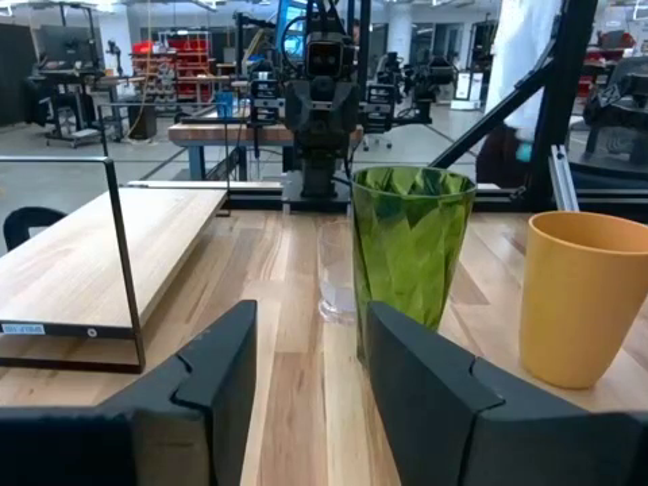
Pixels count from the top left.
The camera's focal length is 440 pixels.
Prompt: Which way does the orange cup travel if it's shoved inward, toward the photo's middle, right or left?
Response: Left

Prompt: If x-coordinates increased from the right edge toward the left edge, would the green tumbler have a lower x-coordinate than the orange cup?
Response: No

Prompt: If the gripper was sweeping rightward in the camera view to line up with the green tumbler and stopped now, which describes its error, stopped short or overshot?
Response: Stopped short

